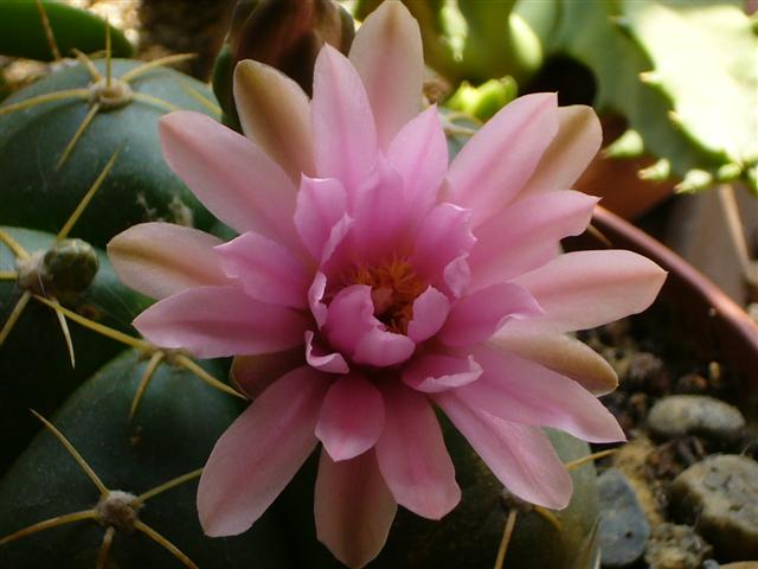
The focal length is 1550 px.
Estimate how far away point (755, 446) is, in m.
0.228
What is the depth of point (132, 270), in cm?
14.6
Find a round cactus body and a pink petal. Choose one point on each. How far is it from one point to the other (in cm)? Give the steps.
Round cactus body: pixel (469, 520), depth ≈ 16.2 cm
Pink petal: pixel (220, 324), depth ≈ 14.3 cm
Difference across the image ≈ 3.2 cm
Depth difference = 16.2 − 14.3 = 1.9 cm
Straight-line distance = √(difference across the image² + depth difference²) = √(3.2² + 1.9²) = 3.7 cm
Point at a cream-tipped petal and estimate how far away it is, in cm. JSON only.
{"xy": [561, 357], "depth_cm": 15.2}
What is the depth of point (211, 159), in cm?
14.7
